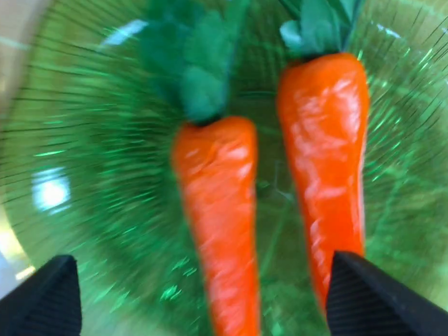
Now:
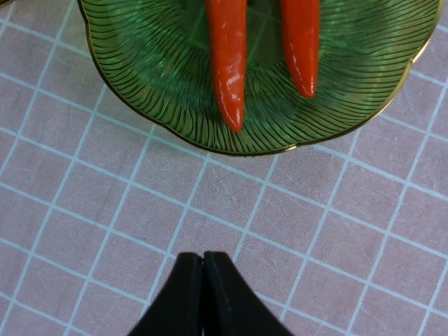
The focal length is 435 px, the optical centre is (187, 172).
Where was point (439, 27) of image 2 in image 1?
out of view
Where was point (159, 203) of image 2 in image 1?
out of view
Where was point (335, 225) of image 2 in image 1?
out of view
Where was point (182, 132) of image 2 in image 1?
out of view
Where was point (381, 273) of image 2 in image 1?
out of view
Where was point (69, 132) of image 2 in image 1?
out of view
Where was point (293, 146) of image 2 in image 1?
out of view
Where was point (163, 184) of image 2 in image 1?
out of view
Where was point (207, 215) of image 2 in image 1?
out of view
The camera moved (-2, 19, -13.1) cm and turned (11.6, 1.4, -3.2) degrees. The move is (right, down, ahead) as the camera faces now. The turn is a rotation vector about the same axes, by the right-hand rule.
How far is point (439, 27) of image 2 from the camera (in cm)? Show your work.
In image 1: out of view, so can't triangulate
Estimated depth ≈ 33.6 cm
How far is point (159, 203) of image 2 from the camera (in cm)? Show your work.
In image 1: out of view, so can't triangulate
Estimated depth ≈ 34.3 cm
